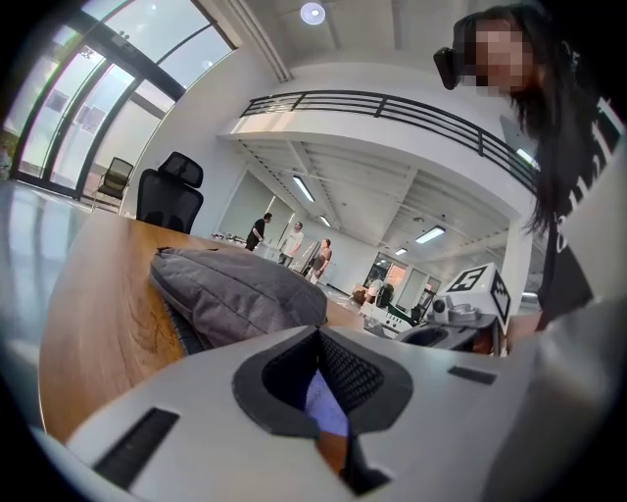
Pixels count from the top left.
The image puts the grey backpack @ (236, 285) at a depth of 0.2 m.
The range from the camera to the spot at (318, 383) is 0.2 m.
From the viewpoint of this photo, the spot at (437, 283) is 3.6 m away.
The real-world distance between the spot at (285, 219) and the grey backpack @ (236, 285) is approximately 4.5 m.
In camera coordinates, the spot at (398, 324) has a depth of 3.4 m.
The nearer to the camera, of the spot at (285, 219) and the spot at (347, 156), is the spot at (347, 156).
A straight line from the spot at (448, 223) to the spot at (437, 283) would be 2.1 m long.
